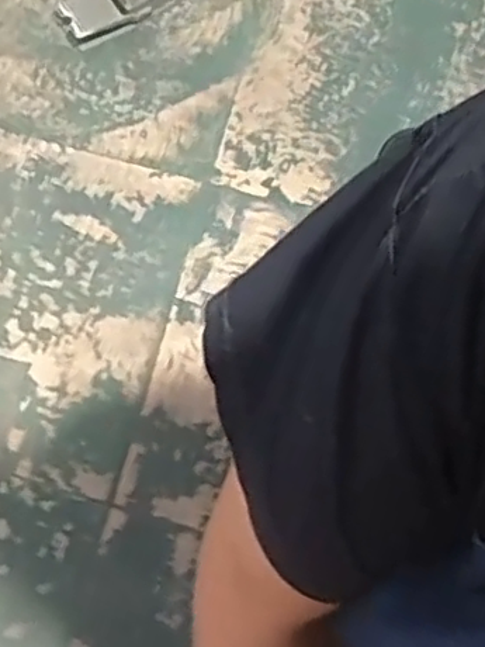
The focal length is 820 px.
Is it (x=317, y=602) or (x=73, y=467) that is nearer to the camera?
(x=317, y=602)

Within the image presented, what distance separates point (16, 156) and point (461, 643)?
3.709 feet

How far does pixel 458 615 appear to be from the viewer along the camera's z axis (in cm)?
25.5

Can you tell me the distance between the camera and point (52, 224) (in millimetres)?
1232

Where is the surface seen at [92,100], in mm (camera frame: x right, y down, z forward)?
(-243, -359, 1273)

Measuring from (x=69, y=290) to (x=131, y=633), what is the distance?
0.48 m

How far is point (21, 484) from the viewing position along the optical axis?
3.825ft

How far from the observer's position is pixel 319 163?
4.198 feet

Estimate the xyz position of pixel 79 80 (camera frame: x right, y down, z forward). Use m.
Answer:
(-0.265, -0.394, 1.279)

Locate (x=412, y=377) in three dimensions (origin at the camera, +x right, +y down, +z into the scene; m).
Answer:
(0.046, 0.014, 0.226)

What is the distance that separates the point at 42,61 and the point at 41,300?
40.1cm

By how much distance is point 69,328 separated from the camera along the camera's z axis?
121.1cm

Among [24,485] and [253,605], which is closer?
[253,605]

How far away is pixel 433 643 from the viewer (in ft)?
0.90

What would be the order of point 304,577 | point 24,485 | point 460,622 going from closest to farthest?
1. point 460,622
2. point 304,577
3. point 24,485

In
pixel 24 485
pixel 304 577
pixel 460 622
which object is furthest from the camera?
pixel 24 485

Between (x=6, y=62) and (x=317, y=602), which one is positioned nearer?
(x=317, y=602)

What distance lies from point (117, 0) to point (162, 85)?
0.16 metres

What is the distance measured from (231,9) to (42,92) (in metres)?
0.34

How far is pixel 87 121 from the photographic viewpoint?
4.158 feet

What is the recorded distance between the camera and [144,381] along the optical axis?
120.6cm

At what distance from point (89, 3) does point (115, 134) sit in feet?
0.71

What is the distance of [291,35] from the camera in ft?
4.29
